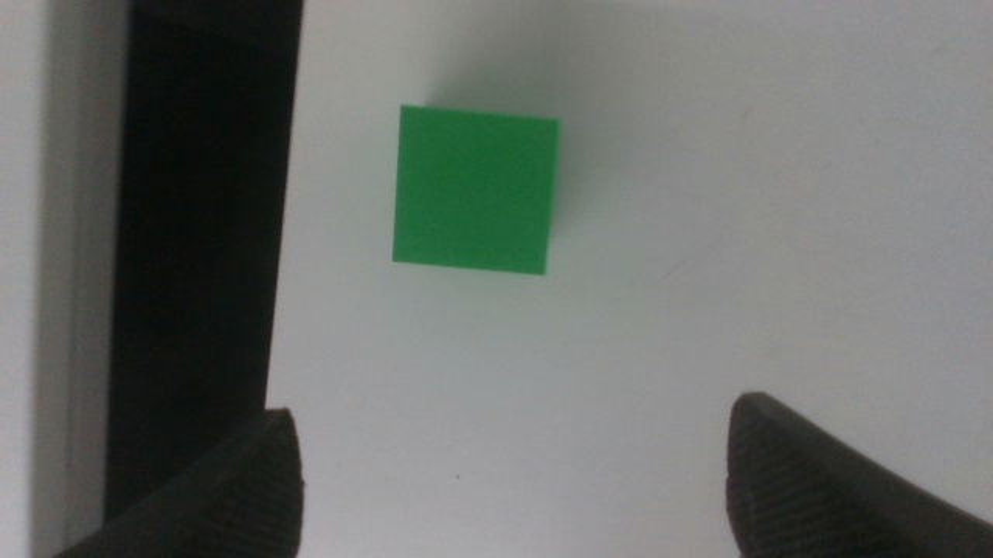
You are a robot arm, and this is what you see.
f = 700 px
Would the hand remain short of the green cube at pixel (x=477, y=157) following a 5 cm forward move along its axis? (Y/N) Y.
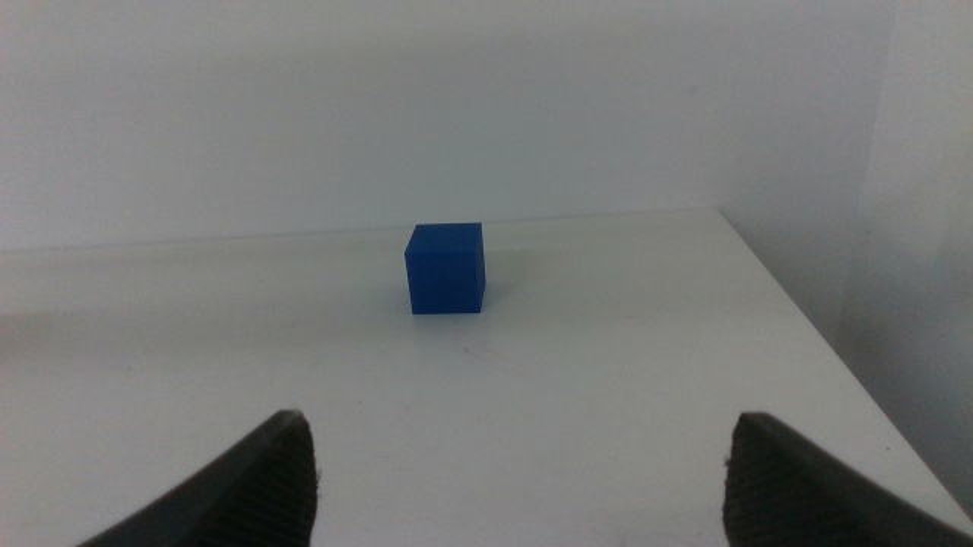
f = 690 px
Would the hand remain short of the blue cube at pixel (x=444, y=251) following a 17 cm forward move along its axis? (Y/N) Y.
